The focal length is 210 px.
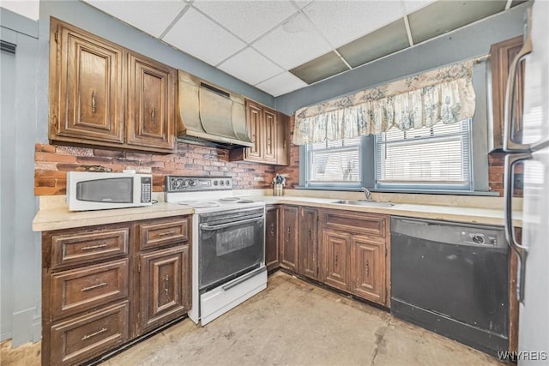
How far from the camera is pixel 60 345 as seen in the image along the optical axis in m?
1.28

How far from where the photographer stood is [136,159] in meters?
2.15

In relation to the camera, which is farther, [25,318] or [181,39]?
[181,39]

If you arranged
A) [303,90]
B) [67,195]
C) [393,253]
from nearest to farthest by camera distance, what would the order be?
[67,195] < [393,253] < [303,90]

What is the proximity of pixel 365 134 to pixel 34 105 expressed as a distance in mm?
3199

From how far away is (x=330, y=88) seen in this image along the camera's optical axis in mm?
3090

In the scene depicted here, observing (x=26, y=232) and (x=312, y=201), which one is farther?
(x=312, y=201)

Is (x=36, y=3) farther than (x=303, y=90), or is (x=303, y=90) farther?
(x=303, y=90)

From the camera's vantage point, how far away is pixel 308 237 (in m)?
2.55

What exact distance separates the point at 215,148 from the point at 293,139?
128 cm

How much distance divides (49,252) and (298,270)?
2.26 m

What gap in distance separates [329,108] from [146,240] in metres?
2.73

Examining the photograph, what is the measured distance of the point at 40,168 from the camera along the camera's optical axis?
1.65 meters

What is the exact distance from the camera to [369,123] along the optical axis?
265 cm

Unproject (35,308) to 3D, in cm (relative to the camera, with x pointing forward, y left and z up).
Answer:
(165, 187, -98)

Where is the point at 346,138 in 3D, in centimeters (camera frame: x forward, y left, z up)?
(287, -98, 61)

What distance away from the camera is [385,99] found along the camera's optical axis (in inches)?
99.4

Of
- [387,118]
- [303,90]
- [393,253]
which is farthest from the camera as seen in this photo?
[303,90]

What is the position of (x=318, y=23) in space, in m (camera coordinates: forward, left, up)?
(1.99, -0.42, 1.50)

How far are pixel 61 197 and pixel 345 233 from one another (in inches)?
101

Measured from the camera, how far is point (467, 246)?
1.57 metres

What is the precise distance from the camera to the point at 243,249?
7.32 ft

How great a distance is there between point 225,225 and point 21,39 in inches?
84.4
